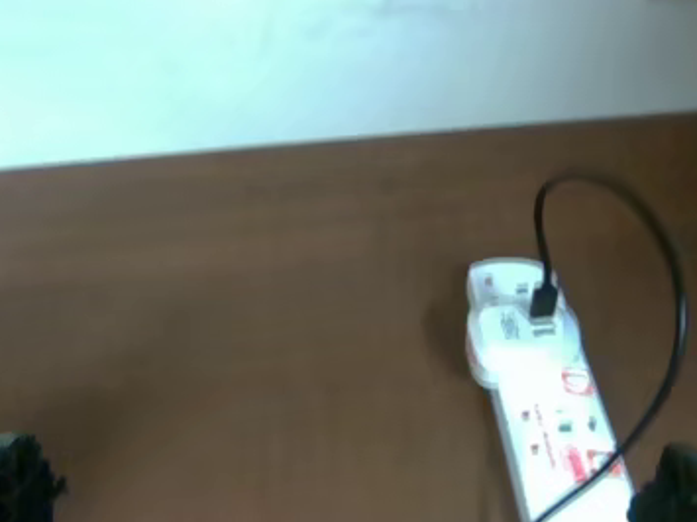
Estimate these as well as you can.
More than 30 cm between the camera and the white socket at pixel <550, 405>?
yes
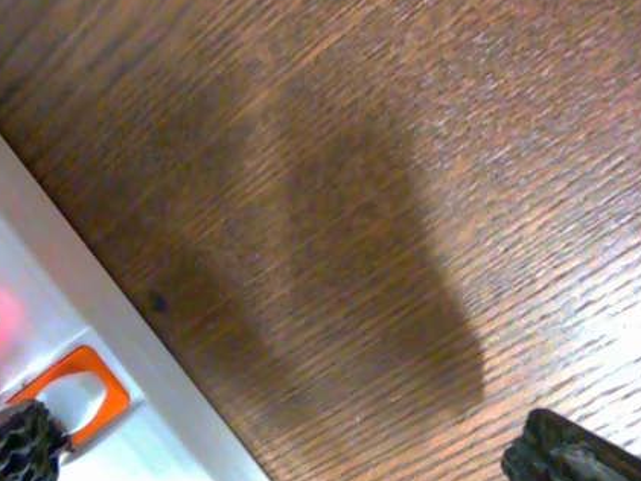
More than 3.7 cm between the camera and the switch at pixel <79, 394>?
yes
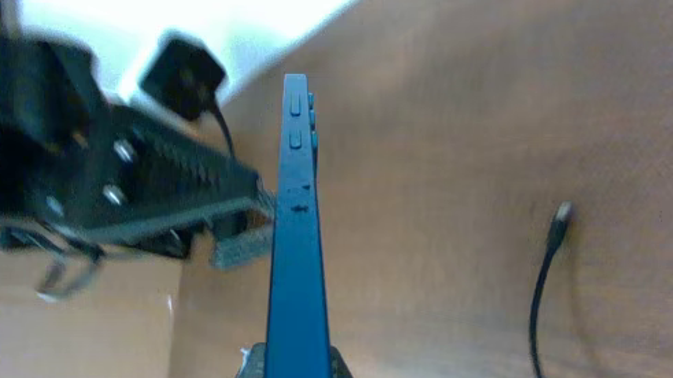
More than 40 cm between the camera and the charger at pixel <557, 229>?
no
